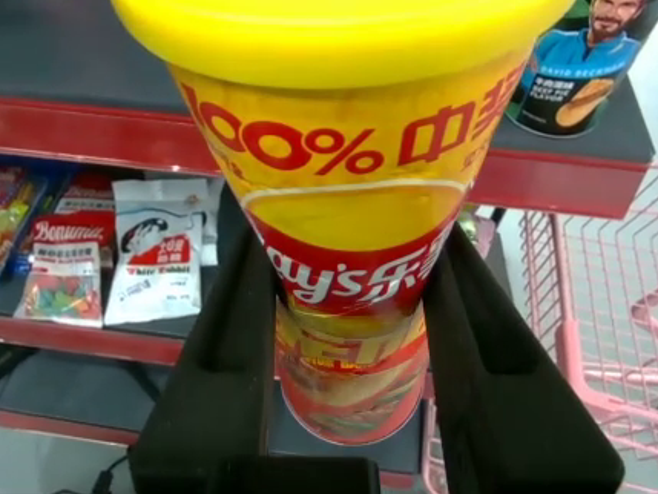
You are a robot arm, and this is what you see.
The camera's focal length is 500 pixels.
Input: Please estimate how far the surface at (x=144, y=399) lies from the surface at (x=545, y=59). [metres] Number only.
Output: 0.993
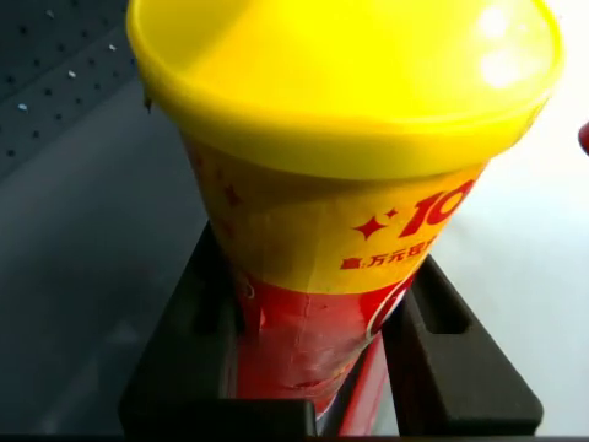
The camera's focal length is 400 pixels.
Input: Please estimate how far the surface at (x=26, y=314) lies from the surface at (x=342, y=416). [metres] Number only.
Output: 0.207
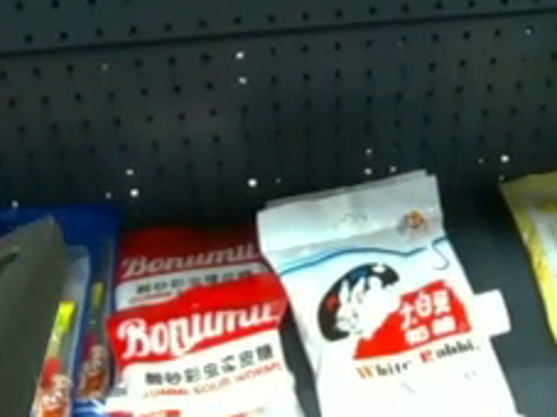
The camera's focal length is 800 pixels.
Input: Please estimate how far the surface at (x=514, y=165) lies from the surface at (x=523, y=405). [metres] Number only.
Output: 0.241
